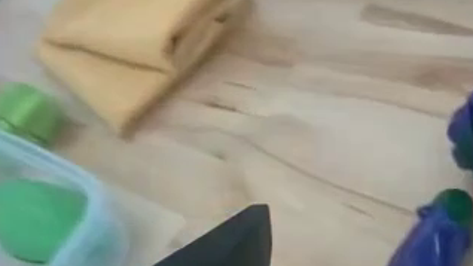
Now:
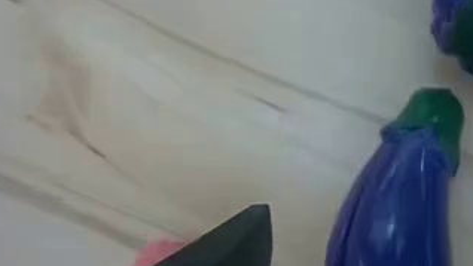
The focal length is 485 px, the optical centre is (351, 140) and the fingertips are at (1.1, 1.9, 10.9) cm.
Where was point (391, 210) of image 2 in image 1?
[417, 260]
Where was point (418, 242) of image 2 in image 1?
out of view
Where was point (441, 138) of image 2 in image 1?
[451, 215]
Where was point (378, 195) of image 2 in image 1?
[407, 254]
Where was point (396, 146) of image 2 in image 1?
[422, 222]
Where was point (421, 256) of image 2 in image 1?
out of view
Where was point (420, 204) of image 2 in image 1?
[436, 257]
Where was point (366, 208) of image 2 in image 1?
[402, 261]
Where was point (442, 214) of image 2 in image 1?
[452, 264]
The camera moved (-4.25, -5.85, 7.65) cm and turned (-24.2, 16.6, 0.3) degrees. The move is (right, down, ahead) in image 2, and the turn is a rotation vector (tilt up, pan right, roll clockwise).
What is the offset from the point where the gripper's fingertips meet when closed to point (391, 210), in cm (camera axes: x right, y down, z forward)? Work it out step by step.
In image 1: (417, 260)
Lens distortion: small
Without the rotation = (417, 260) rotated by (24.2, -16.6, -0.3) degrees = (273, 50)
Parallax in y = 50 - 210 = -160 px
Pixels from centre = 50 - 140 = -90 px
Depth = (focal length * move down - pixels from centre * move ahead) / parallax = (485 * (-5.85) - (-90) * 7.65) / (-160) = (-2837.25 - (-688.5)) / (-160) = -2148.75 / (-160) = 13.4 cm
Right of the camera = (x - centre x) * depth / focal length = (391 - 351) * 13.4 / 485 = 1.1 cm
Down from the camera = (y - centre y) * depth / focal length = (210 - 140) * 13.4 / 485 = 1.9 cm
From the fingertips = (right, down, depth) - fingertips = (1.1, 1.9, 13.4) - (1.1, 1.9, 10.9) = (0.0, 0.0, 2.5) cm
Would closing now pinch that exact spot? no
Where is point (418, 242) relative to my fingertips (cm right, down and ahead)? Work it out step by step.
In image 1: out of view, so can't triangulate
Estimated depth ≈ 12.6 cm
Right of the camera = (x - centre x) * depth / focal length = (418 - 351) * 12.6 / 485 = 1.7 cm
Down from the camera = (y - centre y) * depth / focal length = (242 - 140) * 12.6 / 485 = 2.6 cm
From the fingertips = (right, down, depth) - fingertips = (1.7, 2.6, 12.6) - (1.1, 1.9, 10.9) = (0.6, 0.7, 1.7) cm
Would closing now pinch that exact spot? maybe
